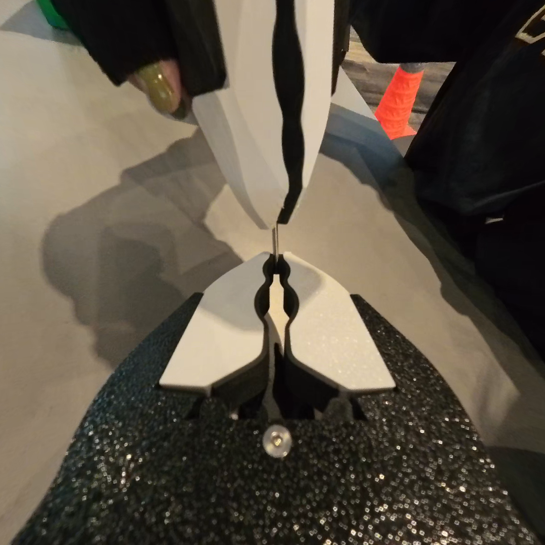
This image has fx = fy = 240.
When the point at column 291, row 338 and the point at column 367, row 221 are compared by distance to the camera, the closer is the point at column 291, row 338.
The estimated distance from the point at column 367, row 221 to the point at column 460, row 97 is 12.8 cm.
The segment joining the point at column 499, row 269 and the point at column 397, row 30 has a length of 24.2 cm.
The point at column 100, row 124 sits 23.6 cm from the camera.
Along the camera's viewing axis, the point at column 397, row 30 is 23.2 cm out.
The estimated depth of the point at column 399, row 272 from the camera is 21.3 cm.
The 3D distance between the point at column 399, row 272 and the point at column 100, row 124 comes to 31.3 cm.
